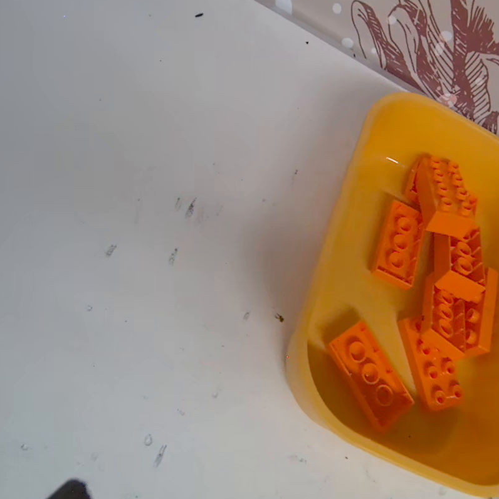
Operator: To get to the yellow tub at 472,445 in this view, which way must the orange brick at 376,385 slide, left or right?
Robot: right
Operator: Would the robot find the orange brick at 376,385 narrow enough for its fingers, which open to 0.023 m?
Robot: no
